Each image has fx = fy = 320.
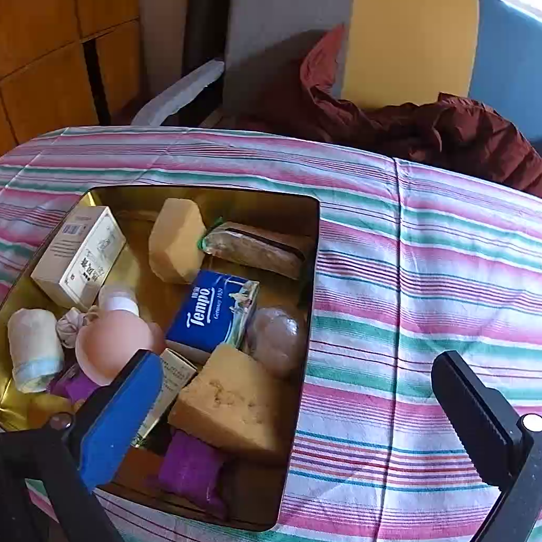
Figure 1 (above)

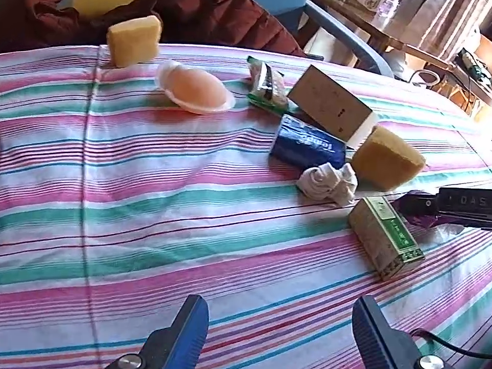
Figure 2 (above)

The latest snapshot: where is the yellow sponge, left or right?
right
